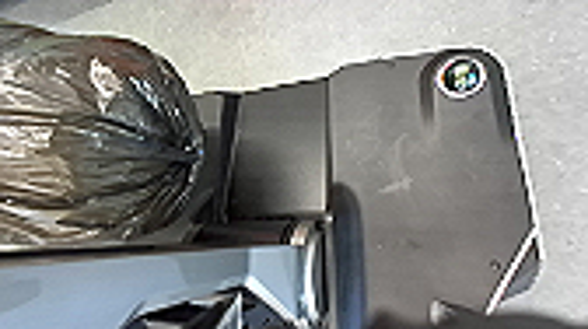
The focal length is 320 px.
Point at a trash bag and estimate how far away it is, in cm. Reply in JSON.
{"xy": [99, 131], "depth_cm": 28.4}
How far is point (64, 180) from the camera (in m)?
0.28
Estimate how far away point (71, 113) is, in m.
0.27
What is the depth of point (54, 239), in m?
0.29
